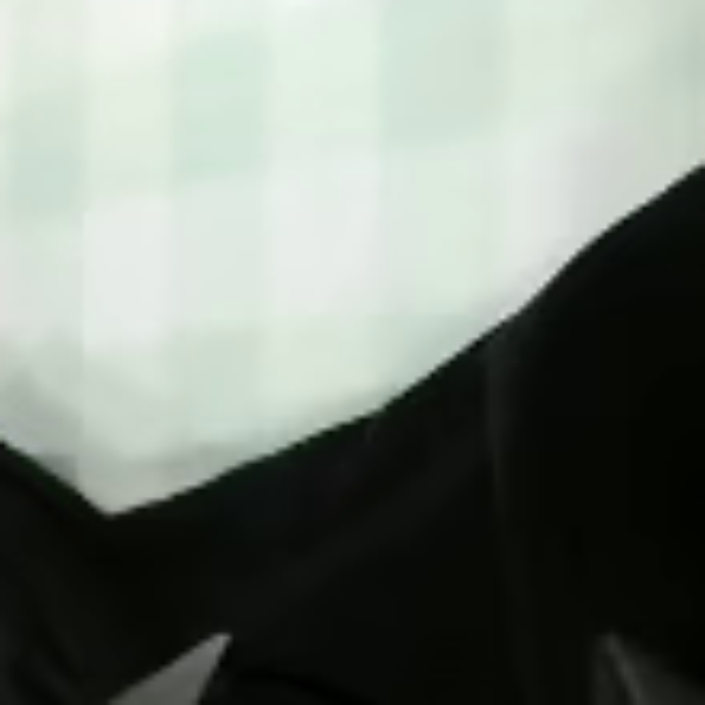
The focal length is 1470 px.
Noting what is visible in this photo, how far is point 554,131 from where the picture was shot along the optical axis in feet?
1.073

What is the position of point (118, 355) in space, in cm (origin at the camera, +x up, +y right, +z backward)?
(-0.1, -6.9, -43.5)

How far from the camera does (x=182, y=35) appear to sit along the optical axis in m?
0.417

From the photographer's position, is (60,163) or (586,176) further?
(60,163)

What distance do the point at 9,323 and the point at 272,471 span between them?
0.137 metres

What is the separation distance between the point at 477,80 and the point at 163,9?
0.120 m

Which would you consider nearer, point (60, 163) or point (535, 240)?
point (535, 240)

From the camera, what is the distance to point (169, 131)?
1.378ft

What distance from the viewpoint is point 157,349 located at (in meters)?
0.423

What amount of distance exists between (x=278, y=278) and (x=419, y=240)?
5.0 cm

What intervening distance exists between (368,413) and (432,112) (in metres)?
0.075

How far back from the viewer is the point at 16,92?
0.475 metres

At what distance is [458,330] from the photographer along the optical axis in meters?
0.346

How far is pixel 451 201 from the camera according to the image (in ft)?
1.140

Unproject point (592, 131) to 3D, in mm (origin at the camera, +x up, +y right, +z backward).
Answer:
(48, 52, -320)

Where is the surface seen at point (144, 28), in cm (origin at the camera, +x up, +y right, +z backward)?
(9.4, -6.0, -43.0)

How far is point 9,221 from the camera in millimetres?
476

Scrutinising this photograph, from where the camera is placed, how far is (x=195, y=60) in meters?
0.412

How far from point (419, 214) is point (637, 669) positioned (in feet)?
0.626

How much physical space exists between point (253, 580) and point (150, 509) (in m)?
0.050
